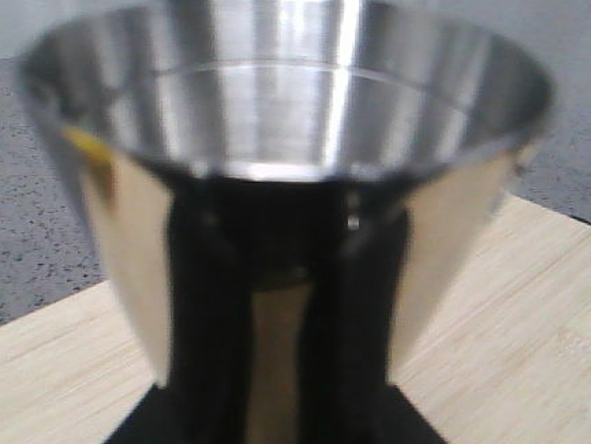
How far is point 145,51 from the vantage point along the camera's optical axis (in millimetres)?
103

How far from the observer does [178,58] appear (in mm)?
107

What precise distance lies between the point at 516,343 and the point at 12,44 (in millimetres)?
455

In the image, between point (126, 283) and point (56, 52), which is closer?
point (126, 283)

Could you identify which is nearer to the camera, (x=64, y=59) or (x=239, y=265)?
(x=239, y=265)

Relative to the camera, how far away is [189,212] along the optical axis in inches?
2.15

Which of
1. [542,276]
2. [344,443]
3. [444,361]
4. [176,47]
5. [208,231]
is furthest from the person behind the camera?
[542,276]

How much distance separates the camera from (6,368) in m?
0.194

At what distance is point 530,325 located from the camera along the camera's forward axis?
0.220 meters

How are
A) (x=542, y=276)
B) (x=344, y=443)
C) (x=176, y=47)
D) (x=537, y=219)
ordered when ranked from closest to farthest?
(x=344, y=443) → (x=176, y=47) → (x=542, y=276) → (x=537, y=219)

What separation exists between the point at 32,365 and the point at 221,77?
124mm

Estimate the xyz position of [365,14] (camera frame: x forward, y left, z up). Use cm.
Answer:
(11.1, -1.2, 3.4)

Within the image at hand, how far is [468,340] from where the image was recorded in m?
0.213

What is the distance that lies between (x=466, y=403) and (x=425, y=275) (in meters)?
0.113

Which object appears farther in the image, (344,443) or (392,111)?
(392,111)

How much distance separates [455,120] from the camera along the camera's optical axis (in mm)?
109

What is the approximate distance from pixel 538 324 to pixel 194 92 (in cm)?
15.5

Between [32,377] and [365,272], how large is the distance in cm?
15.8

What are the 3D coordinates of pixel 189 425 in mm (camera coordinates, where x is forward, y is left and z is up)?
(77, 12, -23)

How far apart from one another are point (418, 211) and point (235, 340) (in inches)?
0.84

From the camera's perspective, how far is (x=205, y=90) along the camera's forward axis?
110 mm

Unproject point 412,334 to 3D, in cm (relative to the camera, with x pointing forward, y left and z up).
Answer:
(11.1, -1.9, -1.8)

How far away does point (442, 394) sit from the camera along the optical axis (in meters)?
0.193
